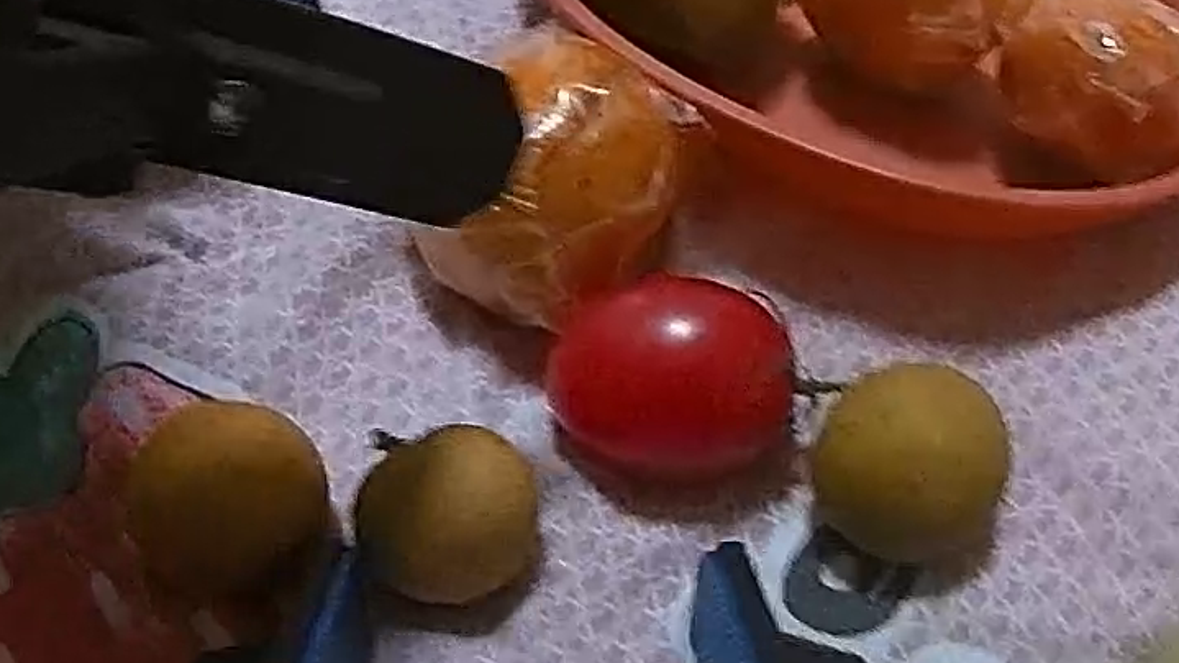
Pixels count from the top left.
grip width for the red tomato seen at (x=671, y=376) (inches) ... 1.3
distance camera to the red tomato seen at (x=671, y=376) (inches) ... 5.0
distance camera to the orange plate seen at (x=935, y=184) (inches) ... 5.1
